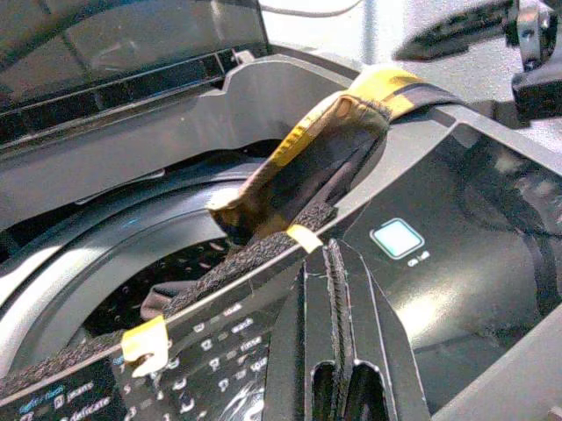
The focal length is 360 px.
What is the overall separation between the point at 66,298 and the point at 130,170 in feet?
0.570

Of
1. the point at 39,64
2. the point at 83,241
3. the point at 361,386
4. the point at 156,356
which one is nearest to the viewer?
the point at 361,386

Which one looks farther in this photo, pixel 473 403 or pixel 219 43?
pixel 219 43

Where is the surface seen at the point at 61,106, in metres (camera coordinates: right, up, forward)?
(-0.210, 0.098, 0.340)

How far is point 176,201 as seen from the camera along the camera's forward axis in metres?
0.471

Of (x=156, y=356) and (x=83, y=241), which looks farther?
(x=83, y=241)

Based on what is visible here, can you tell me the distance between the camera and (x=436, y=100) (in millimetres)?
210

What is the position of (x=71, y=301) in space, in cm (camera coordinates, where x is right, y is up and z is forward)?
(-24.7, -10.9, 42.0)

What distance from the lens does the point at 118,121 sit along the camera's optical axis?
354mm

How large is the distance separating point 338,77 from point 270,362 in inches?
13.39

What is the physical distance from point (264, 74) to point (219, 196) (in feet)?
0.562

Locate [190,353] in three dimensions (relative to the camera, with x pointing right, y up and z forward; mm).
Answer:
(-28, -45, 110)

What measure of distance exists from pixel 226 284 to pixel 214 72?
0.334 metres

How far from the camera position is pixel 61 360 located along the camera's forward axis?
0.380ft

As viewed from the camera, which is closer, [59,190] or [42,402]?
[42,402]

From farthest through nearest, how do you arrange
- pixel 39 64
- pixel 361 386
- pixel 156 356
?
pixel 39 64
pixel 156 356
pixel 361 386

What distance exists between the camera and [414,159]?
7.29 inches

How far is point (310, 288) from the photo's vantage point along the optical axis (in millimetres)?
85

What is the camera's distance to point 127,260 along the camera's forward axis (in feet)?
1.485

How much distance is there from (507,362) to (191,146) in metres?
0.353

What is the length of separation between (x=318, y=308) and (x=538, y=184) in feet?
0.470

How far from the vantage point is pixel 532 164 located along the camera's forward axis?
0.174 m

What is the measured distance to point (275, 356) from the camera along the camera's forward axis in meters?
0.070
